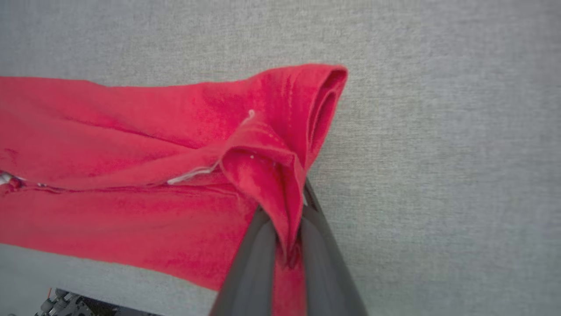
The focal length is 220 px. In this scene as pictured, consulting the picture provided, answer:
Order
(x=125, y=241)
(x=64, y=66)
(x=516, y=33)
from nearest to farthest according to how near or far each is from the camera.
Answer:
(x=516, y=33) < (x=125, y=241) < (x=64, y=66)

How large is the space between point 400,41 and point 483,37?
0.149ft

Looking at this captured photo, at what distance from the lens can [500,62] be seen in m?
0.113

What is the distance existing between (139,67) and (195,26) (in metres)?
0.051

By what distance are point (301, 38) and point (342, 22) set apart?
0.086 feet

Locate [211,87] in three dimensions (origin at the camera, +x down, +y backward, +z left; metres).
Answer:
(-0.041, -0.125, 0.040)

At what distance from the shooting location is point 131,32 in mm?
156

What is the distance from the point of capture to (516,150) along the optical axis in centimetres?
11.1

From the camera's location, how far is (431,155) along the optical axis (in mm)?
118

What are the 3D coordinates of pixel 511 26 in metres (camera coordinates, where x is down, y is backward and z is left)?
(-0.074, -0.112, -0.130)

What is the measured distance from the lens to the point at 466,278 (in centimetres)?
11.6

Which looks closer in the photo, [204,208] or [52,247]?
[204,208]

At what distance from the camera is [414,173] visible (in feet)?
0.393

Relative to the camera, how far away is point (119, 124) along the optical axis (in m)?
0.143

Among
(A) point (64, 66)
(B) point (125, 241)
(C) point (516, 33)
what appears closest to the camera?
(C) point (516, 33)

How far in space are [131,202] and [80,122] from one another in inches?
2.76

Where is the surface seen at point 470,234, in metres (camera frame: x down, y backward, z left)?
(0.043, -0.115, -0.106)

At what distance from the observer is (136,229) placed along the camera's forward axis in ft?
0.464

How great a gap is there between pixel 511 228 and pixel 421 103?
84 millimetres

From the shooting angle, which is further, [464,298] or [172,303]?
[172,303]

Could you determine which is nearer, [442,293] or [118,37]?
[442,293]

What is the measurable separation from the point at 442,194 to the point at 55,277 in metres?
0.317

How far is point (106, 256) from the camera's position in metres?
0.150
